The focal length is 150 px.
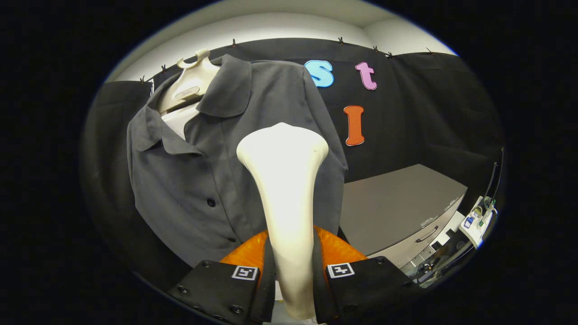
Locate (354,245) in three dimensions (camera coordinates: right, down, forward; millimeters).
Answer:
(129, 196, 241)

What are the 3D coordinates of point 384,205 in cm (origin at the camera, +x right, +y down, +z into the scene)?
(26.0, 13.4, 34.1)

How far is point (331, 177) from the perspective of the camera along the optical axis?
23.7cm

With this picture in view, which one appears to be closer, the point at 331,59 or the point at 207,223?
the point at 207,223

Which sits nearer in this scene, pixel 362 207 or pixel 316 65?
pixel 362 207

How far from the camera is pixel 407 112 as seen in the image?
0.856m

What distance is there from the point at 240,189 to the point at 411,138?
1335 mm

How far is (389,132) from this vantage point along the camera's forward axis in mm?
959

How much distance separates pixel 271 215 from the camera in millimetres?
108

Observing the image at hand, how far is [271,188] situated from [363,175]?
111.7cm

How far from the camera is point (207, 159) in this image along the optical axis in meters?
0.192

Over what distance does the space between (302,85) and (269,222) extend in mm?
231

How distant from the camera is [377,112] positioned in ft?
2.920

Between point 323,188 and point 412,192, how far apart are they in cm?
37.5

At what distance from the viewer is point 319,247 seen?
9.6 centimetres

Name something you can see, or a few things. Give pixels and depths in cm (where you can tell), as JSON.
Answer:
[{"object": "cream hanger", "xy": [191, 81]}, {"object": "grey cabinet", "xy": [397, 212], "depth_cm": 29.6}, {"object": "dark grey button-up shirt", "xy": [194, 171], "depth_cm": 19.0}, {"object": "cream garment steamer", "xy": [284, 190], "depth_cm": 10.8}]

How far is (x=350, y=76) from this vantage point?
76.0 cm

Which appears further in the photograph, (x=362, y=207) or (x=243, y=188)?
(x=362, y=207)
